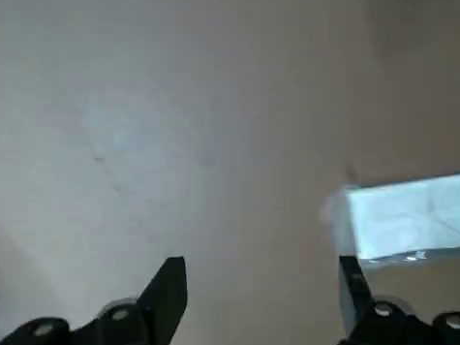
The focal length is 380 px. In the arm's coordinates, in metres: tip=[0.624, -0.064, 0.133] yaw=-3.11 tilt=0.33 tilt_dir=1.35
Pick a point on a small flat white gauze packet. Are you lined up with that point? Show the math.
Small flat white gauze packet: at (414, 216)
Going straight down, the gripper lands at: (288, 137)
Gap right in the picture: about 0.098 m
Gap up in the picture: about -0.065 m
Picture right, in the arm's axes = (cos(yaw), sin(yaw)) = (cos(-3.11), sin(-3.11)) = (-1.000, -0.032)
Picture up, in the arm's axes = (-sin(yaw), cos(yaw)) = (0.032, -1.000)
Move = gap right * picture right + gap up * picture up = 0.098 * (-1.000, -0.032) + (-0.065) * (0.032, -1.000) = (-0.100, 0.062) m
New position = tip + move = (0.624, -0.064) + (-0.100, 0.062) = (0.524, -0.002) m
Distance to move = sqrt((-0.100)^2 + 0.062^2) = 0.118 m
Lined up (within 0.02 m)? 0.118 >= 0.02, so no
